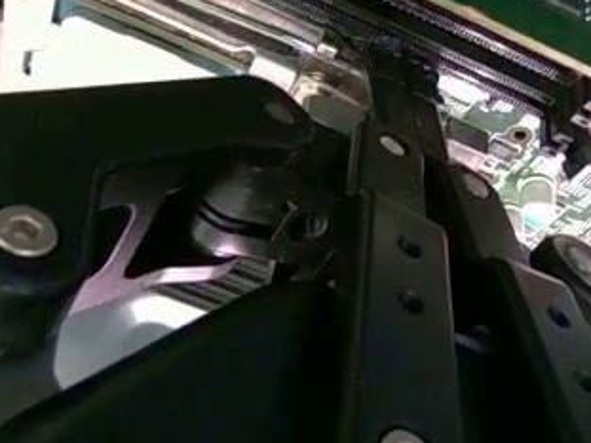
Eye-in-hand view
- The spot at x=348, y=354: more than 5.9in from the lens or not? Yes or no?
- No
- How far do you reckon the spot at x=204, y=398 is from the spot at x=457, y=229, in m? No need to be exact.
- Roughly 0.05m
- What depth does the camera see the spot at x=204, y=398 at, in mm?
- Roughly 70mm
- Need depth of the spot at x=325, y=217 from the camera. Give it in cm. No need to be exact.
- Roughly 11cm
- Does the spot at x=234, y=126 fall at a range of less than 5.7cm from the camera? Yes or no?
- No
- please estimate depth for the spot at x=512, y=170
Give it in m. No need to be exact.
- Roughly 0.17m
